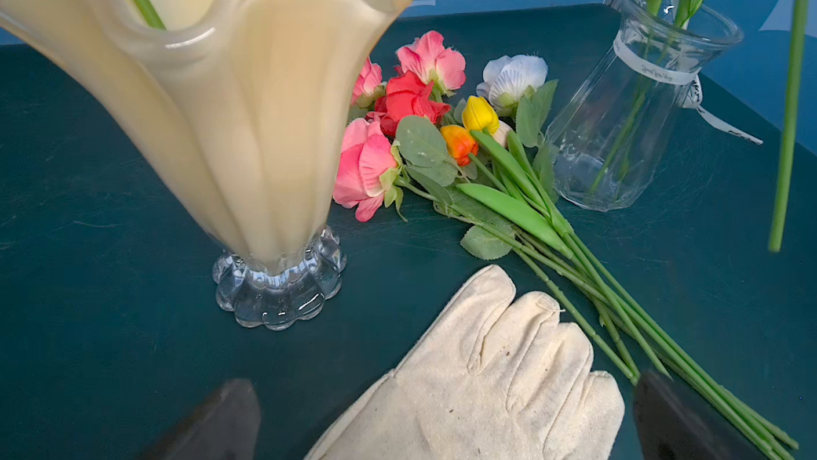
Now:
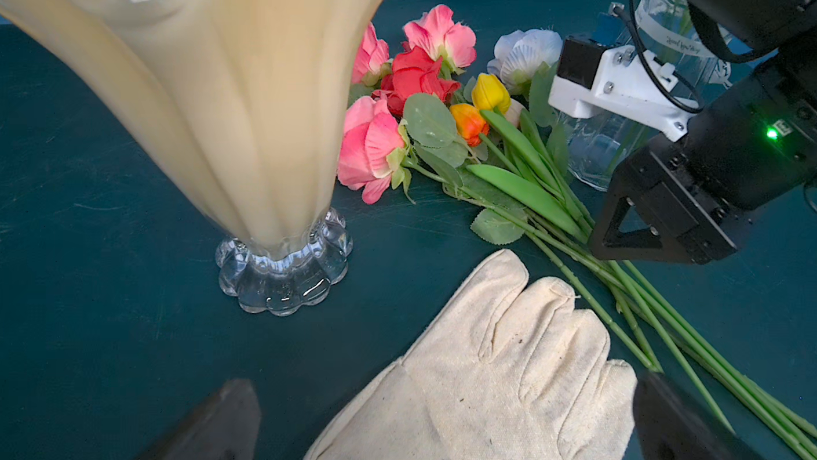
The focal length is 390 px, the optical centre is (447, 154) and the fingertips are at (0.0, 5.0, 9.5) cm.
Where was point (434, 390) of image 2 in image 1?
[424, 401]
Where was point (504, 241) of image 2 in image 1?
[493, 256]
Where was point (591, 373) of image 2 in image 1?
[575, 384]
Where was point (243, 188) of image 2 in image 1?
[246, 208]
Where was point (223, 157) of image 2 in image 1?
[231, 180]
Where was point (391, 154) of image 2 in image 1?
[384, 173]
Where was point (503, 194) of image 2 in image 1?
[492, 212]
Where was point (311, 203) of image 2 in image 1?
[308, 221]
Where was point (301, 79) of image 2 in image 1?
[305, 108]
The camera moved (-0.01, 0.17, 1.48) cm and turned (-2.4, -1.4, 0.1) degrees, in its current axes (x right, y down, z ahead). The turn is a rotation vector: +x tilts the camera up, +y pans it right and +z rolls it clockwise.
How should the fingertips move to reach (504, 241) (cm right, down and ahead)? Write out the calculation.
Match in image 1: (493, 256)
Lens distortion: small
Without the rotation = (493, 256) rotated by (2.4, 1.4, -0.1) degrees = (502, 239)
Parallax in x = 502 - 504 = -2 px, too small to triangulate
Depth by eye ~ 30.8 cm
Right of the camera ~ 4.5 cm
Down from the camera ~ 6.3 cm
Offset = (right, down, depth) - fingertips = (4.5, 6.3, 30.8) - (0.0, 5.0, 9.5) = (4.5, 1.3, 21.3) cm
Is that point where the fingertips would close? no
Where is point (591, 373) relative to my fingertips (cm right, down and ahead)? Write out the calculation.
Match in image 1: (575, 384)
Lens distortion: small
Without the rotation = (575, 384) rotated by (2.4, 1.4, -0.1) degrees = (583, 364)
Parallax in y = 364 - 373 = -9 px, too small to triangulate
Depth by eye ~ 25.6 cm
Right of the camera ~ 9.5 cm
Down from the camera ~ 13.4 cm
Offset = (right, down, depth) - fingertips = (9.5, 13.4, 25.6) - (0.0, 5.0, 9.5) = (9.5, 8.4, 16.1) cm
Is that point where the fingertips would close? no
